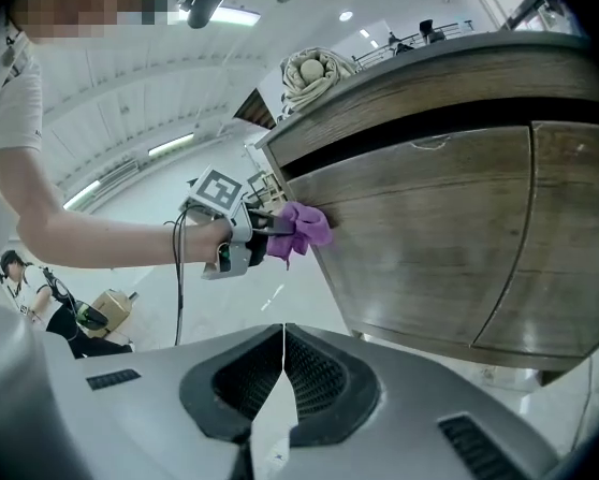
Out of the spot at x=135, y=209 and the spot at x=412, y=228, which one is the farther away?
the spot at x=135, y=209

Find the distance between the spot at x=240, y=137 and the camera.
4.9m

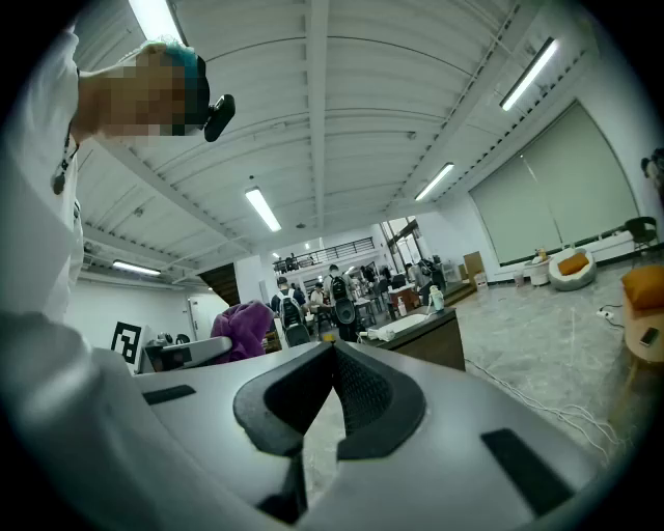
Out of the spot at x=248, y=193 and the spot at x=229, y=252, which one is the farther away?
the spot at x=229, y=252

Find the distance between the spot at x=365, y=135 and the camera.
1.6m

